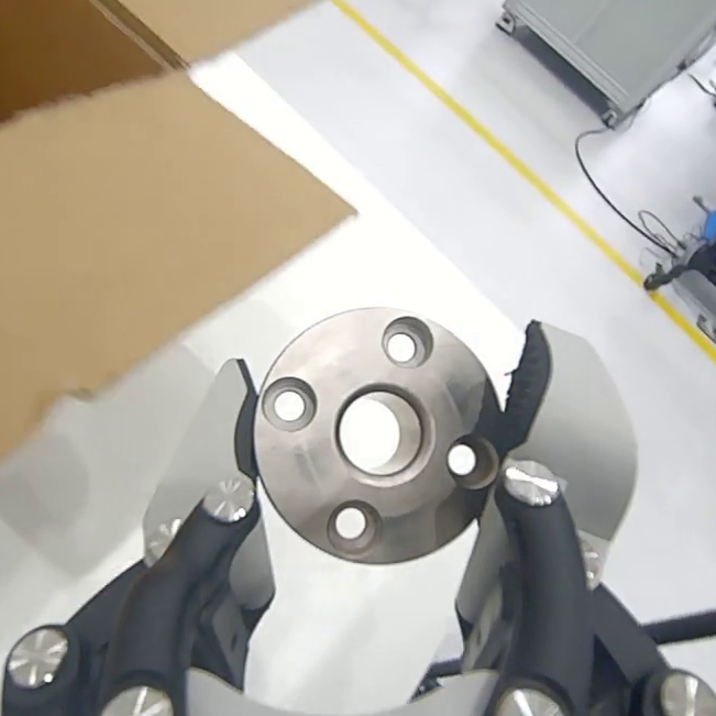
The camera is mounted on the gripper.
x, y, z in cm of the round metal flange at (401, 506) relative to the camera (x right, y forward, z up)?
(1.1, 10.7, -2.6)
